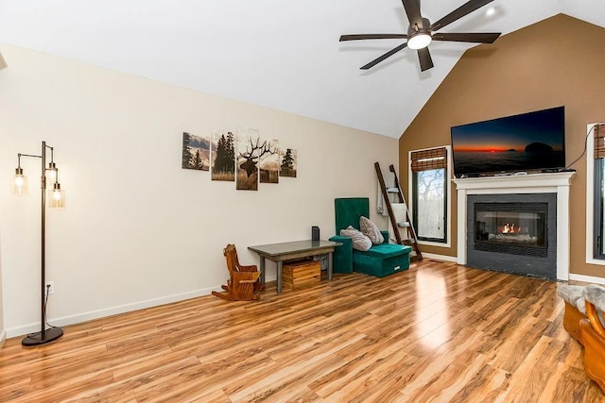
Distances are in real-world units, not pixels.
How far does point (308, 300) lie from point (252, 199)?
62.9 inches

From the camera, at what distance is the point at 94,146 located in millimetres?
2930

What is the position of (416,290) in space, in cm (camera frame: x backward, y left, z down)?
(-383, -154, 120)

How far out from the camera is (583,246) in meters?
4.17

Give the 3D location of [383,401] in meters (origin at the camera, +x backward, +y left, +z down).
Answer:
(-1.72, -0.49, 1.22)

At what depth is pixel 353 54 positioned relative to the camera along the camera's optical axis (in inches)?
161

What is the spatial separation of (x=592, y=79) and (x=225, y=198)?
5.52 metres

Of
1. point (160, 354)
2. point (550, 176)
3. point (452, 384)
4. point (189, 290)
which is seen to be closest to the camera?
point (452, 384)

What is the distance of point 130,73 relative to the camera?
3.12 meters

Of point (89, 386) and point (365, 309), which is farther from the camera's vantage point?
point (365, 309)

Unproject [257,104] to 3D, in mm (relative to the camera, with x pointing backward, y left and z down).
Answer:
(-4125, 655, -1419)

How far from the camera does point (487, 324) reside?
109 inches

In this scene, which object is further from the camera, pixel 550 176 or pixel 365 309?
pixel 550 176

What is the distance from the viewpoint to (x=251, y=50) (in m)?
3.44

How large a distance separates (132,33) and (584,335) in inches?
180

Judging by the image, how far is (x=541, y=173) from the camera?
4387 millimetres

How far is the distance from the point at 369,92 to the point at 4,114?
4.61 metres

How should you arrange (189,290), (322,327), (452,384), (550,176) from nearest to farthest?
(452,384)
(322,327)
(189,290)
(550,176)

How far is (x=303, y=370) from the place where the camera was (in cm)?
204

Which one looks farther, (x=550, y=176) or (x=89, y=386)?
(x=550, y=176)

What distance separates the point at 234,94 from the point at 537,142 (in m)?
4.59

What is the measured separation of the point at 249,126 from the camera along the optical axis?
4047mm

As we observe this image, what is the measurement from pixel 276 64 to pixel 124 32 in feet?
5.61
